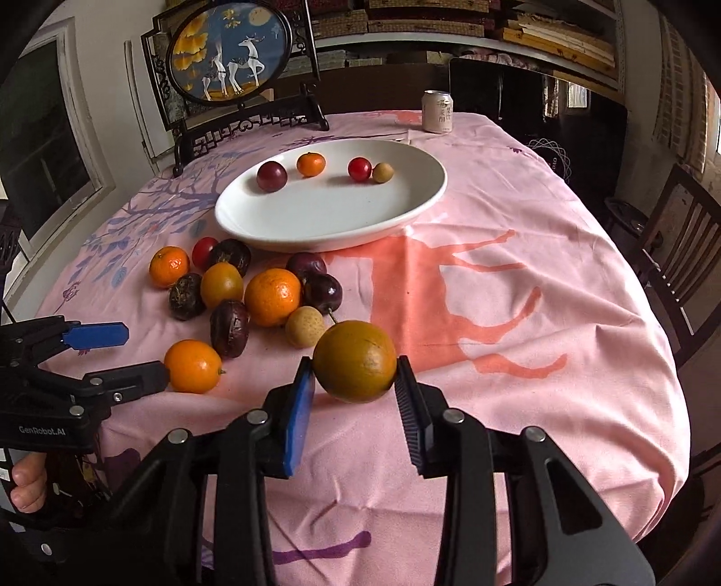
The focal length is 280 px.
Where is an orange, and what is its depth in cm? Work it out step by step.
Pixel: (274, 295)
Endpoints: (273, 268), (273, 326)
Span in the image = 326 − 268 = 58 px
Actual span ≈ 3.8 cm
Distance from the camera = focal length × actual span ÷ span in the image = 280 × 3.8 ÷ 58 = 18.3 cm
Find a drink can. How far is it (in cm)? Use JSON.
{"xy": [436, 104], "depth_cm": 44.0}
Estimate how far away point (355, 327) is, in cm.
11.1
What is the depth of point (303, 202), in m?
0.299
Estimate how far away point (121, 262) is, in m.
0.288
